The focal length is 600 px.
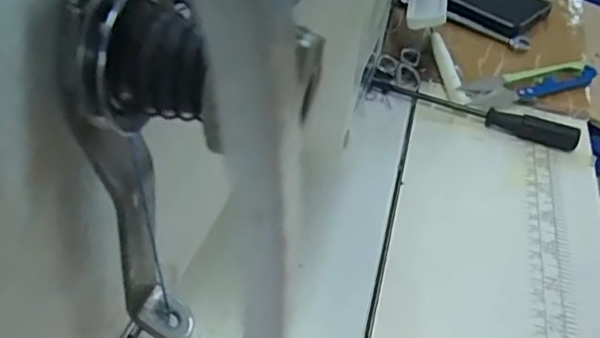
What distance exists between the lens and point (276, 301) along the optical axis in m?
0.293

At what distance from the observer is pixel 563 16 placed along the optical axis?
542mm

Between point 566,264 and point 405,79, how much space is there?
17.6 cm

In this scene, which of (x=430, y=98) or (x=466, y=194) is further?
(x=430, y=98)

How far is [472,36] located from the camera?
494 millimetres

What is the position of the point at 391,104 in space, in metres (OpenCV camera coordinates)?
(0.064, -0.046, 0.425)

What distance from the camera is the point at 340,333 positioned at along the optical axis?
287 mm

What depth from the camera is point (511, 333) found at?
29.3 cm

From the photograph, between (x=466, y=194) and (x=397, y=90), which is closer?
(x=466, y=194)

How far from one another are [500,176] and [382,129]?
0.082 m

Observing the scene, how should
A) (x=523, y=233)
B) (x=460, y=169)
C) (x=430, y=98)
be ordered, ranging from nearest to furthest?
(x=523, y=233) < (x=460, y=169) < (x=430, y=98)

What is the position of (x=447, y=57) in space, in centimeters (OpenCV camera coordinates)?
(11.1, -8.4, 45.2)

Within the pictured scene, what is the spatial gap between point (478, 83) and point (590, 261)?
0.156 meters

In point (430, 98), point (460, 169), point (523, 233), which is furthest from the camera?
point (430, 98)

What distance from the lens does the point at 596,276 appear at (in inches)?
12.74

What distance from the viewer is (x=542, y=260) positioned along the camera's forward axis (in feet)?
1.077

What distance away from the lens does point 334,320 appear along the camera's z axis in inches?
11.51

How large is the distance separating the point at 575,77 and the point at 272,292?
1.002ft

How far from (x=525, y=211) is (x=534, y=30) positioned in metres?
0.237

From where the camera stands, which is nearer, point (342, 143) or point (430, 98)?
point (342, 143)

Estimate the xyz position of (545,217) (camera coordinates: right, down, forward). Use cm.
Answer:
(14.4, 2.8, 35.4)

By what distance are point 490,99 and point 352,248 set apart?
17.5 cm

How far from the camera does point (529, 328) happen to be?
29.6 centimetres
